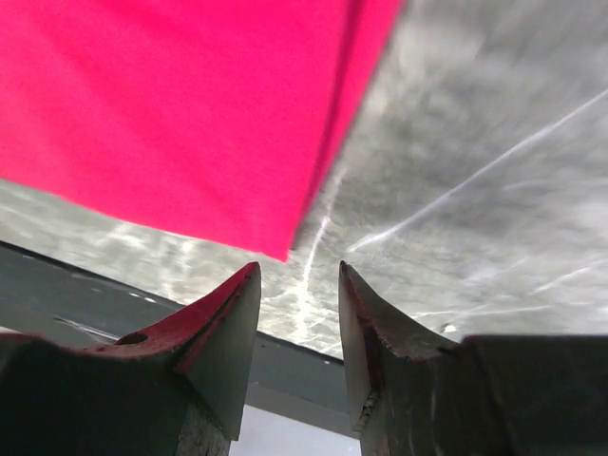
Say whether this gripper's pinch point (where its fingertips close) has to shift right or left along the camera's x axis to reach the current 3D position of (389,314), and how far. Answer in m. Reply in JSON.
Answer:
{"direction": "right", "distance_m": 0.025}

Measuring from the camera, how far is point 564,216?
0.154 meters

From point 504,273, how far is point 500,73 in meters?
0.100

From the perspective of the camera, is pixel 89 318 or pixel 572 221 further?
pixel 89 318

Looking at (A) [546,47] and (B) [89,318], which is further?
(B) [89,318]

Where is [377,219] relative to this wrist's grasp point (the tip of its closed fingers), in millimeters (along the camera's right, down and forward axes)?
(36, -21, 24)

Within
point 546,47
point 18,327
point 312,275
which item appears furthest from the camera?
point 18,327

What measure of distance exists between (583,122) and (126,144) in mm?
182

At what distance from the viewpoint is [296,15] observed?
0.384 ft

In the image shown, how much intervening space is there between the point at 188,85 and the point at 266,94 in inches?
1.20

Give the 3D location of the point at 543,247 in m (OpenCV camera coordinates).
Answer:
(0.105, 0.010, 0.167)

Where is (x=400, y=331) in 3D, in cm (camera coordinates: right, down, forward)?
(2.0, 2.3, 8.2)

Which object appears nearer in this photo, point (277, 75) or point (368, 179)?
point (277, 75)

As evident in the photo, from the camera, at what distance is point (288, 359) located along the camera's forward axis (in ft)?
0.904

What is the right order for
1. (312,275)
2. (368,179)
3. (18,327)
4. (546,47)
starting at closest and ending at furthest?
(546,47), (368,179), (312,275), (18,327)

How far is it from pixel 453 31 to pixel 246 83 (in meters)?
0.072

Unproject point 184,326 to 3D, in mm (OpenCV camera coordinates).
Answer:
(-29, 23, 85)

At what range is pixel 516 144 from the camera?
13.8 centimetres

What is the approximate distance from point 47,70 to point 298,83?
104 mm

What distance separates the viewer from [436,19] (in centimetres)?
11.5

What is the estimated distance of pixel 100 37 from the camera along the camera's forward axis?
0.439 ft

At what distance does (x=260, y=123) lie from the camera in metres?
0.147

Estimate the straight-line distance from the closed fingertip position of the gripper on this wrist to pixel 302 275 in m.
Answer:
0.062

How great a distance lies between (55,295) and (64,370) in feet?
0.934

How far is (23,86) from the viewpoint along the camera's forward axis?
15.5 cm

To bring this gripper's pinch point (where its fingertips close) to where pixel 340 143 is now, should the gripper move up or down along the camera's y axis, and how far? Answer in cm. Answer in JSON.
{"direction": "up", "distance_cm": 5.2}

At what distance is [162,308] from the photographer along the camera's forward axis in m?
0.261
